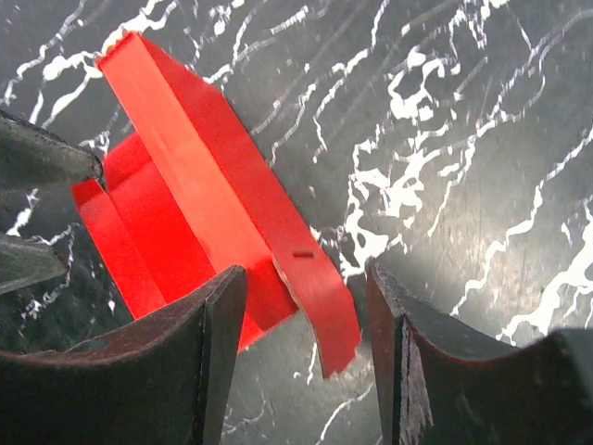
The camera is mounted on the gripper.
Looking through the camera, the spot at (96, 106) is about 0.292m away.
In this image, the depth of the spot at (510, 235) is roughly 0.209m.
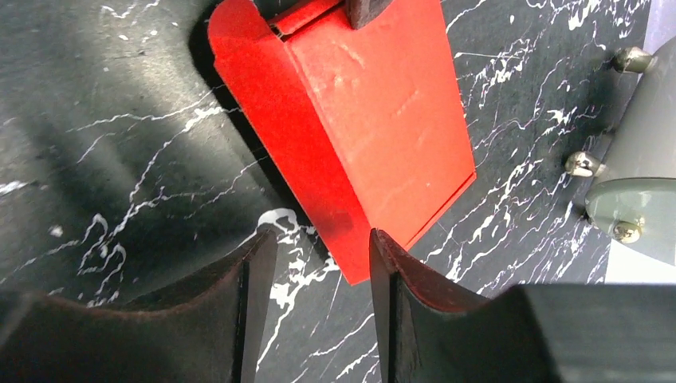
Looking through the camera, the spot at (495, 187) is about 0.279m away.
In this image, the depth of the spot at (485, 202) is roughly 0.276m.
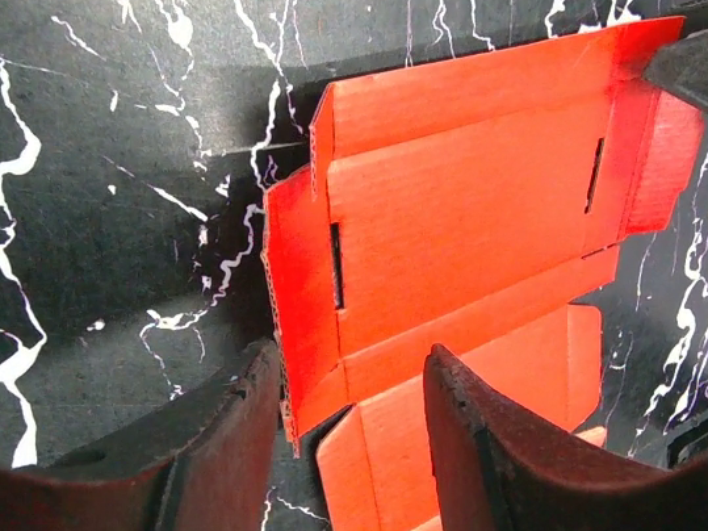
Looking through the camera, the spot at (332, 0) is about 0.155m away.
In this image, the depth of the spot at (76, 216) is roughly 0.144m.
